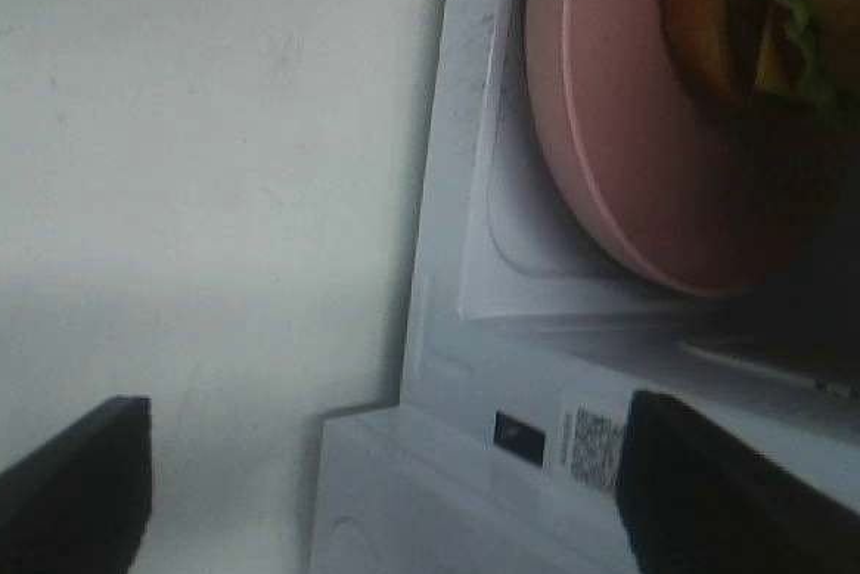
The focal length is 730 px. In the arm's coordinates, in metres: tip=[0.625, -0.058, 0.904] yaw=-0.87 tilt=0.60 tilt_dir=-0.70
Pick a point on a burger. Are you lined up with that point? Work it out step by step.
Burger: at (742, 6)
Going straight down, the gripper lands at: (116, 246)
Offset right in the image ≈ 0.202 m
Offset up in the image ≈ 0.080 m
Image right, in the arm's axes = (cos(yaw), sin(yaw)) = (cos(-0.87), sin(-0.87)) = (0.645, -0.764)
Image up, in the arm's axes = (-sin(yaw), cos(yaw)) = (0.764, 0.645)
Move = offset right × image right + offset up × image up = 0.202 × (0.645, -0.764) + 0.080 × (0.764, 0.645) = (0.191, -0.103) m
Goal = tip + move = (0.625, -0.058) + (0.191, -0.103) = (0.816, -0.161) m
Distance to move = √(0.191² + (-0.103)²) = 0.217 m
Lined up (within 0.02 m)? 0.217 ≥ 0.02, so no
